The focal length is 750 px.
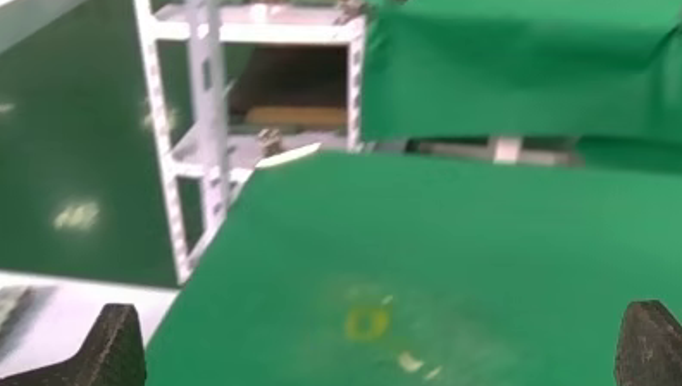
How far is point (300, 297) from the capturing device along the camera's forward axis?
567mm

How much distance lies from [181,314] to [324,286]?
0.364ft

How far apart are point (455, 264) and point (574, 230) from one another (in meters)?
0.121

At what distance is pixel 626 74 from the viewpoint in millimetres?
1196

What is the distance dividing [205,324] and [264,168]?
0.784 ft

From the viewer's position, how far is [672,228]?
65.5cm

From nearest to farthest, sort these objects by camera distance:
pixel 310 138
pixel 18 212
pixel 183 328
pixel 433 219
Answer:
pixel 183 328
pixel 433 219
pixel 310 138
pixel 18 212

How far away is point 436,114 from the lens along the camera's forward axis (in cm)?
131.8

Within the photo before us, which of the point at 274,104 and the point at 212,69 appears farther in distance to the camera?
the point at 274,104

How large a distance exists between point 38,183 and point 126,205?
0.313m

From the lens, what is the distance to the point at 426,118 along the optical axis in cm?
132.4

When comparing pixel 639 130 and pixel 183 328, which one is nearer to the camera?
pixel 183 328

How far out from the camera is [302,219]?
66.0 cm

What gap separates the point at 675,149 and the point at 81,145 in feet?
5.885

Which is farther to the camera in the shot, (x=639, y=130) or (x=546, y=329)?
(x=639, y=130)

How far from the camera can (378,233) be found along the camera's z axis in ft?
2.111

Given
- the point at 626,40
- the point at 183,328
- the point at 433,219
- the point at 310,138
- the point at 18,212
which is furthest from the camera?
the point at 18,212

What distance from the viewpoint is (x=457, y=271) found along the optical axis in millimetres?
596

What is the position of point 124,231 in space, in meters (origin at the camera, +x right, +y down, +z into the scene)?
(-0.570, 0.104, 1.962)

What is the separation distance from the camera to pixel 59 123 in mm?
2535

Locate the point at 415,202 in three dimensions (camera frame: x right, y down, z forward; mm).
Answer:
(68, 10, 689)

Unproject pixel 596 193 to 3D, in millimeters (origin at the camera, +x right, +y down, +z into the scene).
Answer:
(237, 2, 704)

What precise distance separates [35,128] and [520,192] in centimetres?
215.6
